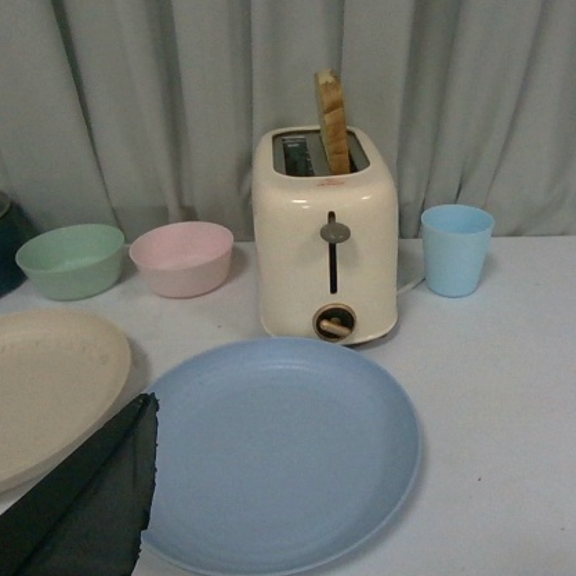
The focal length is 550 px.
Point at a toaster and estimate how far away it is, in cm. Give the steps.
Pixel: (325, 225)
Edge pixels: (254, 234), (397, 234)
Size in the image = 397 - 254 = 143 px
True size ≈ 12.7 cm
Distance = focal length · true size / size in the image = 550 · 12.7 / 143 = 48.8 cm
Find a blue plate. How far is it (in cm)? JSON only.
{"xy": [289, 452], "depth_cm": 41.8}
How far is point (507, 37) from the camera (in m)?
0.571
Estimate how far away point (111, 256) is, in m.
0.621
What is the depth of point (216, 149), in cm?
63.9
